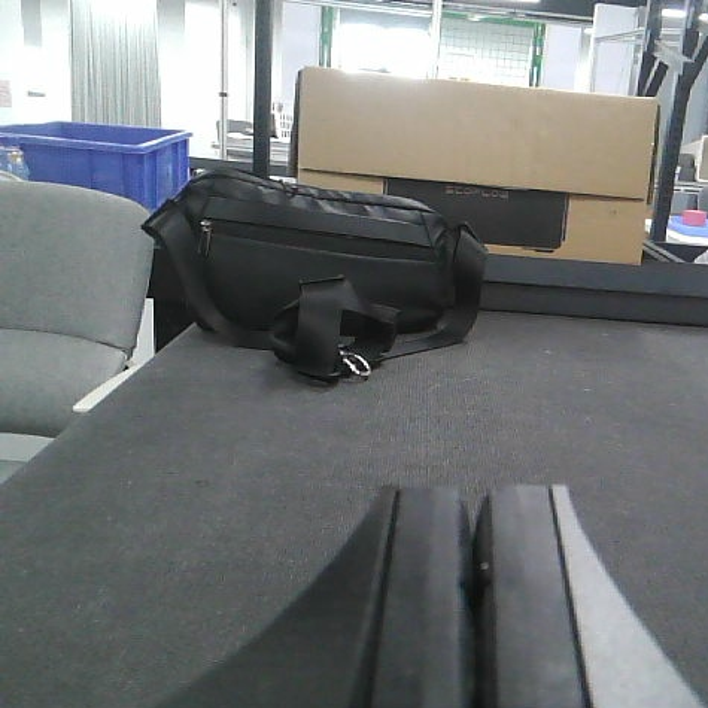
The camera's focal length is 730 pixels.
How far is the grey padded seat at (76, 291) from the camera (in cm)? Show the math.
Actual size ~ 33.4 cm
Edge pixels: (76, 187), (76, 404)
Apparent size = 404 - 187 = 217 px
Depth = focal length * actual size / apparent size = 730 * 33.4 / 217 = 112.4 cm
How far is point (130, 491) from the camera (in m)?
0.459
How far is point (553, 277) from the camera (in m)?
0.938
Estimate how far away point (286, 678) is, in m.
0.070
